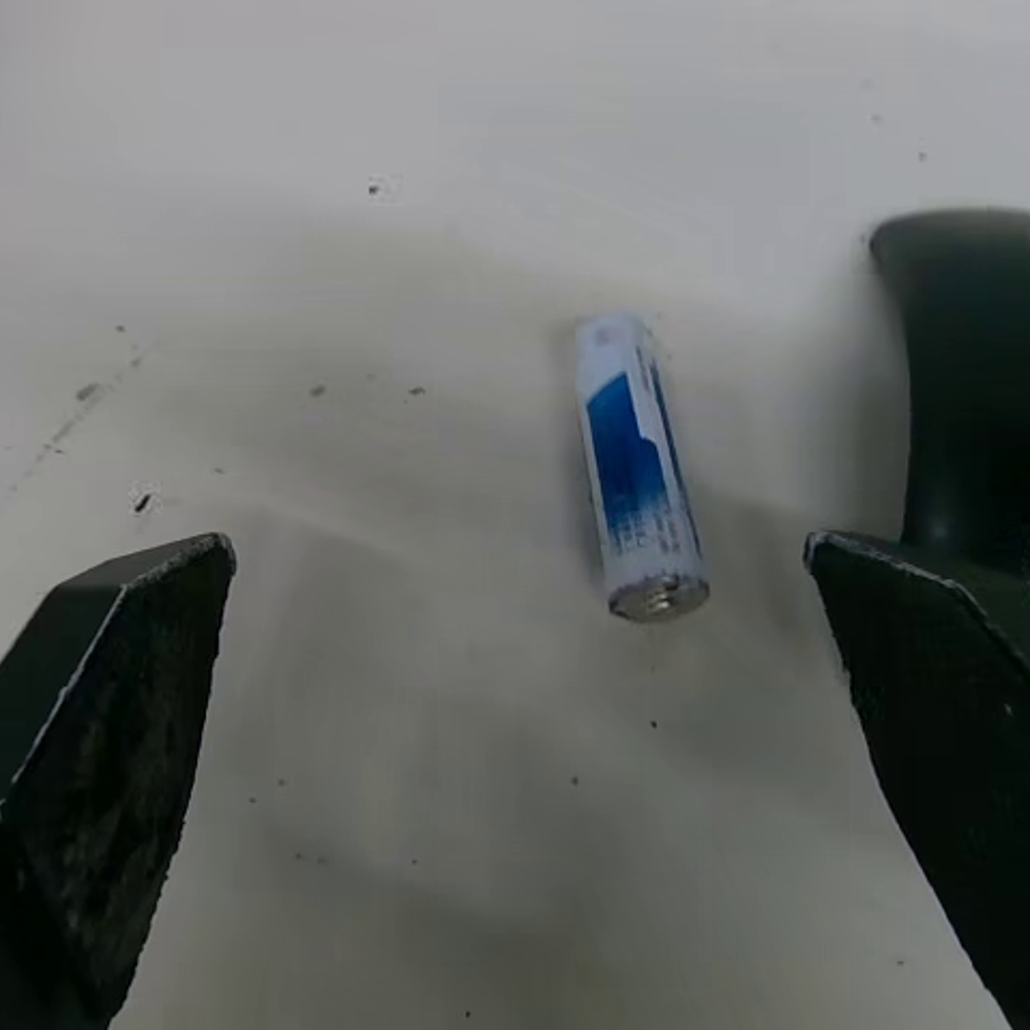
How much is the width of the battery?
Answer: 1.2 cm
